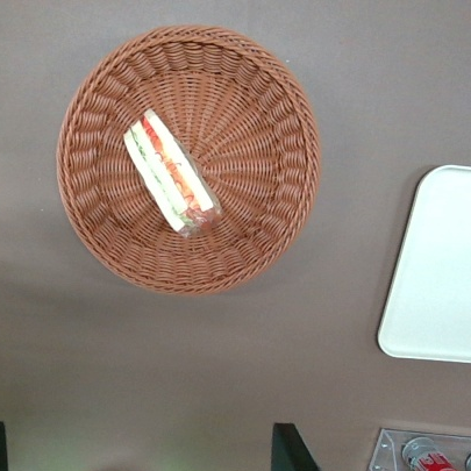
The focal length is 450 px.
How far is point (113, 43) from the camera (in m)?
0.510
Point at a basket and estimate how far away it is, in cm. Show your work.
Pixel: (226, 98)
Edge pixels: (188, 26), (188, 293)
Size in pixels = 293 − 26 = 267 px
Real size ≈ 29.0 cm
Distance from the camera = focal length × real size / size in pixels = 450 × 29.0 / 267 = 48.9 cm
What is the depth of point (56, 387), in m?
0.662
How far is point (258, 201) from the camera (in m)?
0.555
